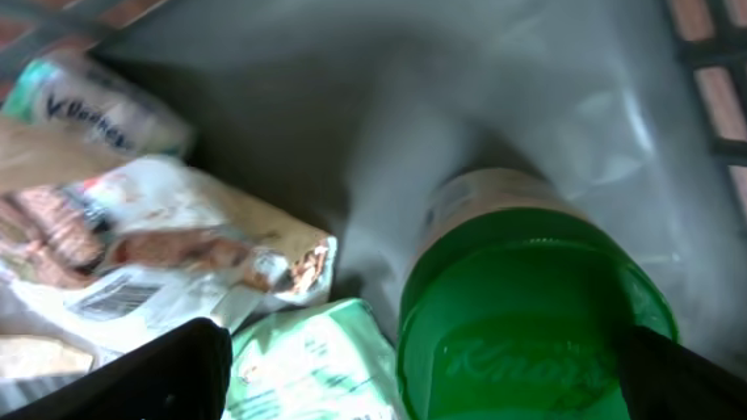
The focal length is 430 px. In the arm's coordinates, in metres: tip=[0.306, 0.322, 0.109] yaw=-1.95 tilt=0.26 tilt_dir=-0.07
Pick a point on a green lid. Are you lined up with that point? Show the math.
Green lid: pixel (527, 311)
Where the gripper would land: (417, 344)
Error right in the picture ≈ 0.022 m
Error up in the picture ≈ 0.011 m
Picture right, in the arm's axes = (cos(yaw), sin(yaw)) = (cos(-1.95), sin(-1.95)) = (-0.370, -0.929)
Picture up, in the arm's axes = (-sin(yaw), cos(yaw)) = (0.929, -0.370)
Move = error right × picture right + error up × picture up = 0.022 × (-0.370, -0.929) + 0.011 × (0.929, -0.370) = (0.002, -0.025) m
Goal = tip + move = (0.306, 0.322) + (0.002, -0.025) = (0.308, 0.297) m
Distance to move = √(0.002² + (-0.025)²) = 0.025 m
Lined up (within 0.02 m)? 0.025 ≥ 0.02, so no
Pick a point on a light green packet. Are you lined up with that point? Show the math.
Light green packet: pixel (315, 364)
Where the gripper would land: (417, 344)
Error right in the picture ≈ -0.047 m
Error up in the picture ≈ -0.052 m
Picture right, in the arm's axes = (cos(yaw), sin(yaw)) = (cos(-1.95), sin(-1.95)) = (-0.370, -0.929)
Picture up, in the arm's axes = (-sin(yaw), cos(yaw)) = (0.929, -0.370)
Move = error right × picture right + error up × picture up = -0.047 × (-0.370, -0.929) + (-0.052) × (0.929, -0.370) = (-0.031, 0.063) m
Goal = tip + move = (0.306, 0.322) + (-0.031, 0.063) = (0.275, 0.385) m
Distance to move = √((-0.031)² + 0.063²) = 0.070 m
Lined up (within 0.02 m)? 0.070 ≥ 0.02, so no
